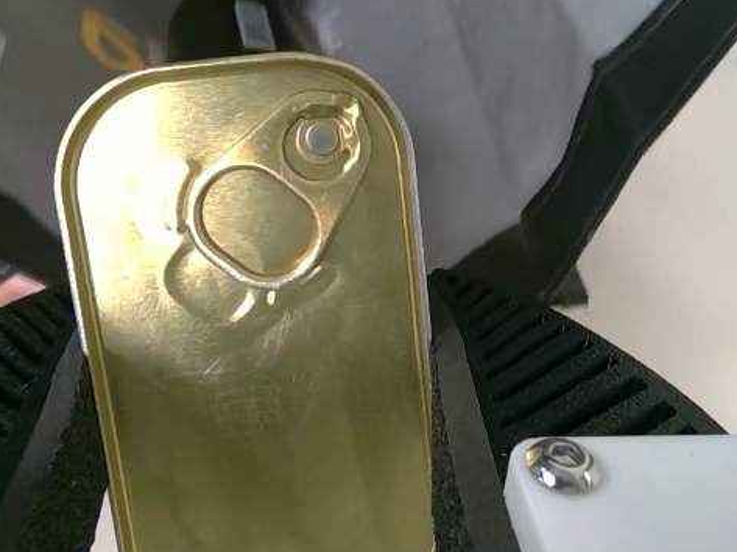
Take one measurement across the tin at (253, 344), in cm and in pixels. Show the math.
Actual size ≈ 5.3 cm
Opposite edges: (91, 362), (427, 326)
Size in the image = sqrt((427 - 91)^2 + (362 - 326)^2) = 338 px
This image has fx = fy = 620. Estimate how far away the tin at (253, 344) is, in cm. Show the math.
Depth = focal length * actual size / size in the image = 620 * 5.3 / 338 = 9.7 cm
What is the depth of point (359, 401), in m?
0.097
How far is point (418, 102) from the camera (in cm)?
32.4
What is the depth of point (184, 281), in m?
0.094
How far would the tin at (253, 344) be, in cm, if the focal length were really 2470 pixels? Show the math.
Depth = focal length * actual size / size in the image = 2470 * 5.3 / 338 = 38.7 cm
